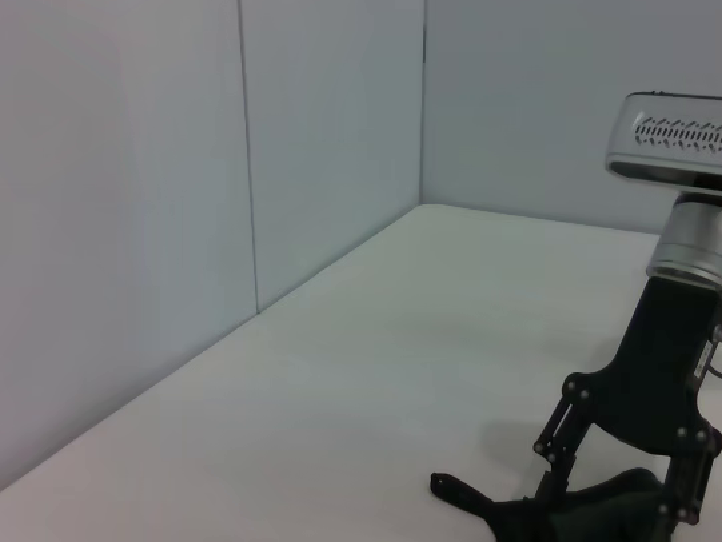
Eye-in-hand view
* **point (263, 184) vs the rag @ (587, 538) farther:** point (263, 184)
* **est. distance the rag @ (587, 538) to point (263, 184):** 437 mm
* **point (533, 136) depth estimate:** 1005 mm
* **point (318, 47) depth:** 794 mm
